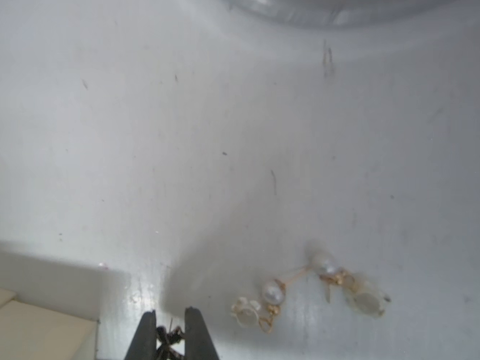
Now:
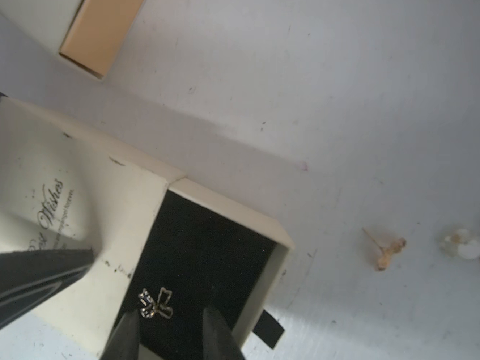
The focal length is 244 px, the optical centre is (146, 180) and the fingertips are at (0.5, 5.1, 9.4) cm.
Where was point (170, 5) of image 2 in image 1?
out of view
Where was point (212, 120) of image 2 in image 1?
[20, 240]
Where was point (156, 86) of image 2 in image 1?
out of view
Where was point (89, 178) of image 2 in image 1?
out of view
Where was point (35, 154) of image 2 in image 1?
out of view
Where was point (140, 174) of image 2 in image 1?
out of view
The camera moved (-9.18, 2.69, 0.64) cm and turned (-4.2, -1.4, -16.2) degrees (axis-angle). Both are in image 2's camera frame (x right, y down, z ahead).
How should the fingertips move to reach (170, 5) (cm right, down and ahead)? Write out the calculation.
Same point in image 1: out of view, so can't triangulate
Depth by eye ≈ 11.2 cm
Right of the camera ≈ 1.1 cm
Down from the camera ≈ -7.5 cm
Offset = (right, down, depth) − fingertips = (1.1, -7.5, 11.2) − (0.5, 5.1, 9.4) = (0.6, -12.6, 1.8) cm
Would the fingertips close on that exact spot? no
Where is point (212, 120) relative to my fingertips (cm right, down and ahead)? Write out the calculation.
Same point in image 1: (20, 240)
Lens distortion: small
Corrected for the turn = (20, 240) rotated by (4.2, 1.4, 16.2) degrees = (20, 185)
Disparity in x = 20 − 212 = -192 px
Pixels from centre = 20 − 146 = -126 px
Depth = (focal length × move right − pixels from centre × move ahead) ÷ disparity = (244 × (-9.18) − (-126) × 0.64) ÷ (-192) = (-2239.92 − (-80.64)) ÷ (-192) = -2159.28 ÷ (-192) = 11.2 cm
Right of the camera ≈ 3.0 cm
Down from the camera ≈ -2.6 cm
Offset = (right, down, depth) − fingertips = (3.0, -2.6, 11.2) − (0.5, 5.1, 9.4) = (2.5, -7.7, 1.8) cm
Would the fingertips close on that exact spot? no
